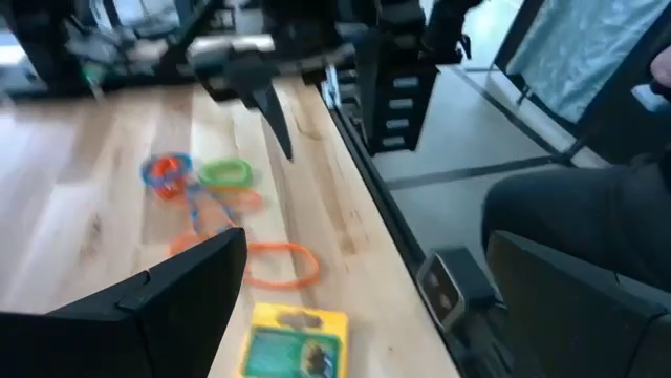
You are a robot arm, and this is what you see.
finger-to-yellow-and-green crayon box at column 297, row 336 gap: 15.7 centimeters
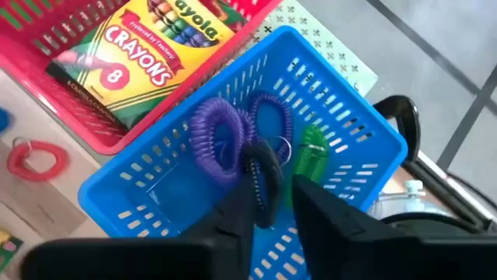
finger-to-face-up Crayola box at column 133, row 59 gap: 12.6 centimeters
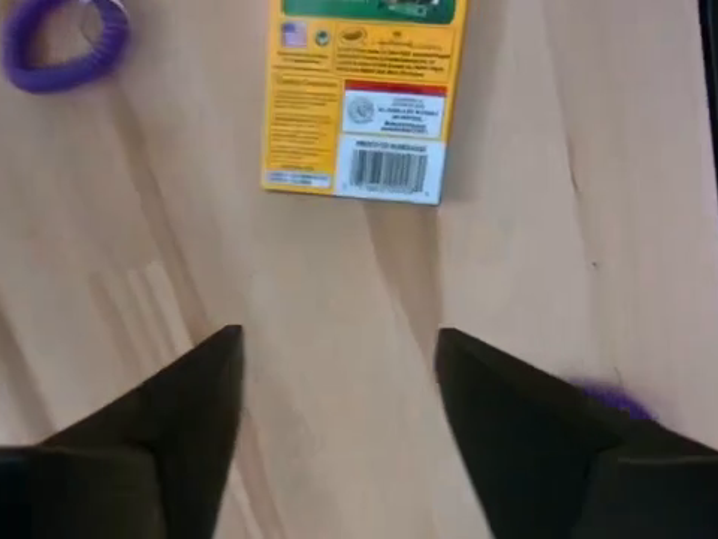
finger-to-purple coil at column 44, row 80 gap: 17.5 centimeters
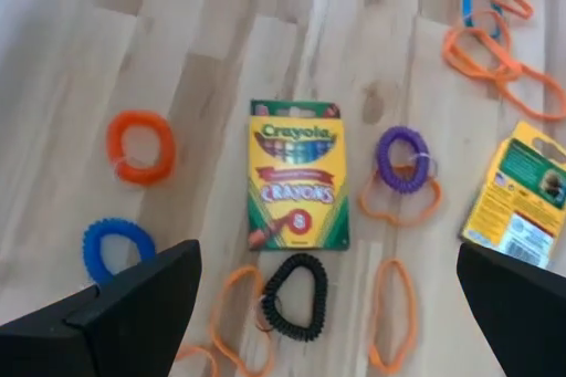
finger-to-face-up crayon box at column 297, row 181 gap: 15.7 centimeters
